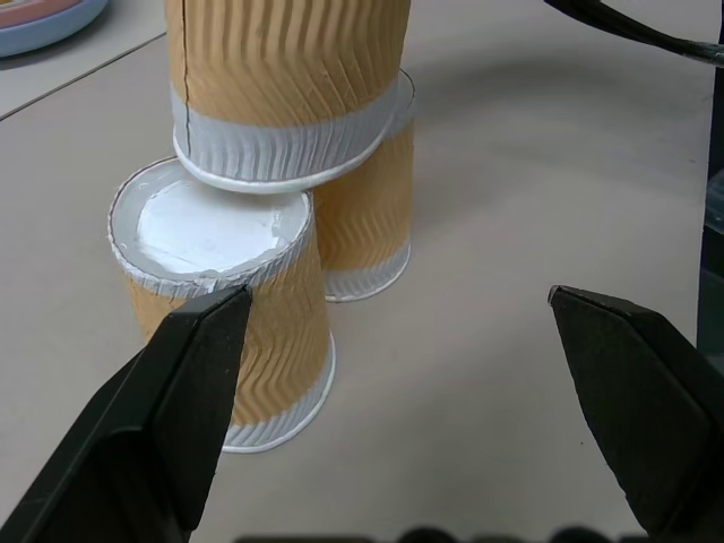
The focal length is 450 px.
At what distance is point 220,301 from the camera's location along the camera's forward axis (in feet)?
0.291

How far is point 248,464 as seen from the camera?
154 mm

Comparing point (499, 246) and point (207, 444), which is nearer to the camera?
point (207, 444)

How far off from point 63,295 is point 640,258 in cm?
27.3

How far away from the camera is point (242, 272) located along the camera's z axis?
4.19 inches

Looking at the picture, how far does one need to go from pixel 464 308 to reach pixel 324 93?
0.404 feet

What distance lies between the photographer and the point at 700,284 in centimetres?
21.5

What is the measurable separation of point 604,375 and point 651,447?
0.015m

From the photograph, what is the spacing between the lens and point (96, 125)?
0.866ft

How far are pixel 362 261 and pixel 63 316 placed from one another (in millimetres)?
127

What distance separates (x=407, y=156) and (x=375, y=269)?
2.00 inches

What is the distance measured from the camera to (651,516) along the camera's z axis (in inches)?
2.68

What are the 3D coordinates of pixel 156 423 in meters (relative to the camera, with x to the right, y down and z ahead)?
(-0.028, 0.021, 0.060)

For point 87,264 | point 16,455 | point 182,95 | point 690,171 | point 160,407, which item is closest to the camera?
point 160,407

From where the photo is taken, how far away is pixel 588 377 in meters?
0.087

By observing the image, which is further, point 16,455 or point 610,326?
point 16,455

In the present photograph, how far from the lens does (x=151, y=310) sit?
0.363 feet

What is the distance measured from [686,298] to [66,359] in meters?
0.273

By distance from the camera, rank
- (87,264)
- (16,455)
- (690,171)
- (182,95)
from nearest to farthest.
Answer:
(182,95) < (16,455) < (87,264) < (690,171)

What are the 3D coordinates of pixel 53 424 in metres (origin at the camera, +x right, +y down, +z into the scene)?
(-0.111, 0.055, 0.159)

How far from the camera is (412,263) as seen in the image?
214 millimetres

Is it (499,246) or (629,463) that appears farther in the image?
(499,246)

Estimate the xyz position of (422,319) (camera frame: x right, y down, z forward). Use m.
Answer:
(0.026, 0.021, 0.195)
